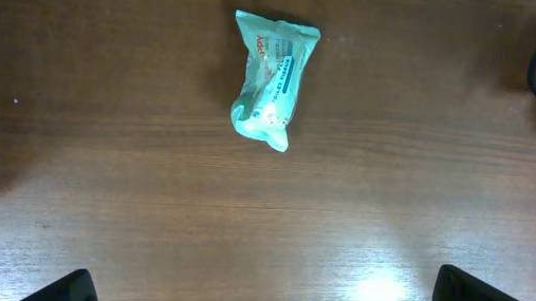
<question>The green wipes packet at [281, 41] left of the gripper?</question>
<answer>nope</answer>
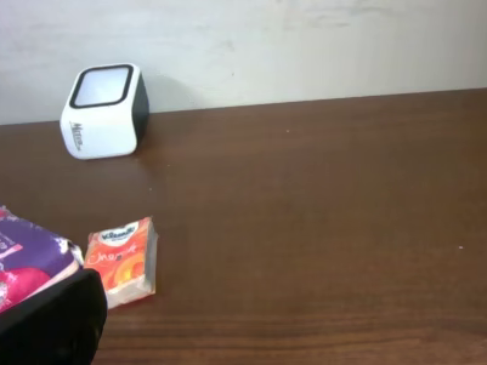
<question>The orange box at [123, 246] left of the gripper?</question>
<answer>yep</answer>
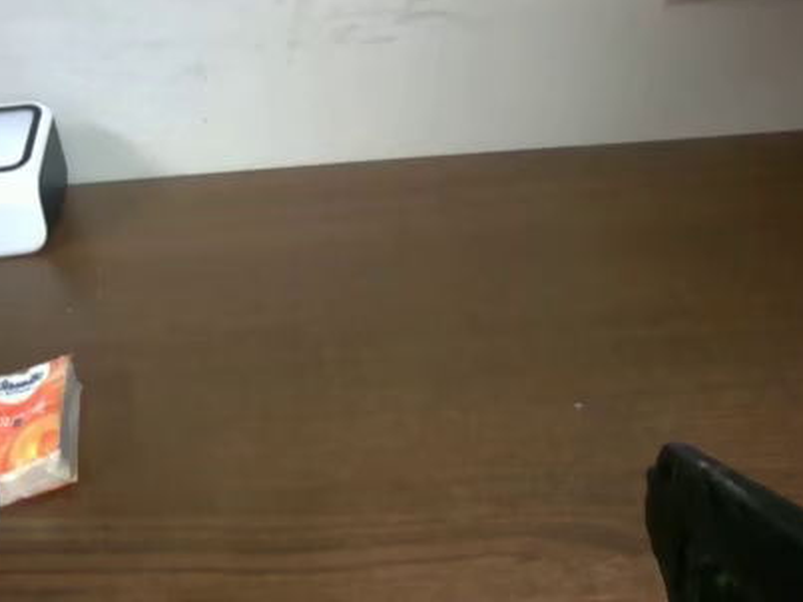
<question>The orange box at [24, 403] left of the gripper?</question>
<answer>yep</answer>
